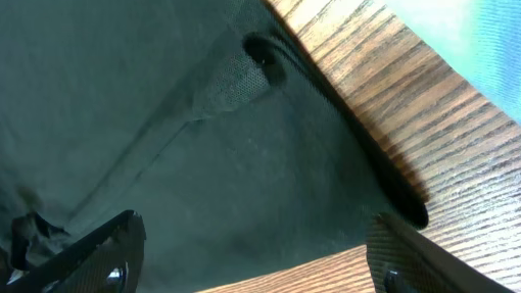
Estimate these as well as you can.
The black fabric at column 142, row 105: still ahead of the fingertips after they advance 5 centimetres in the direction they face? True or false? True.
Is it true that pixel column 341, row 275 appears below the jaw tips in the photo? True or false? True.
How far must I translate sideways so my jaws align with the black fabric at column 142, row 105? Left by 7.3 centimetres.
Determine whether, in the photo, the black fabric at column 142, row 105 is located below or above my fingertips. Above.
